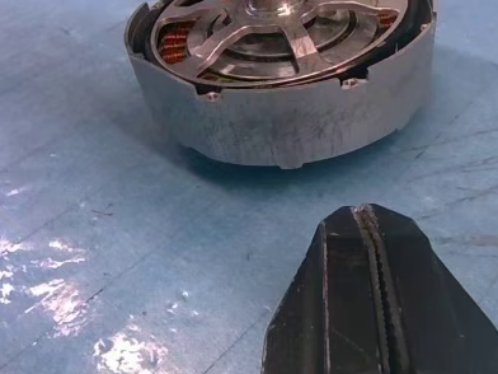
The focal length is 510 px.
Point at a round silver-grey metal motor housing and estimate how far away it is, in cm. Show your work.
Position in the image: (291, 70)
Edge pixels: (148, 102), (436, 13)
Apparent size = √((436 - 148)² + (102 - 13)²) = 301 px
True size ≈ 8.8 cm
Distance from the camera = focal length × true size / apparent size = 510 × 8.8 / 301 = 14.9 cm
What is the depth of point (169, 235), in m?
0.141
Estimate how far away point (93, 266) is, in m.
0.136
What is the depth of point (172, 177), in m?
0.158
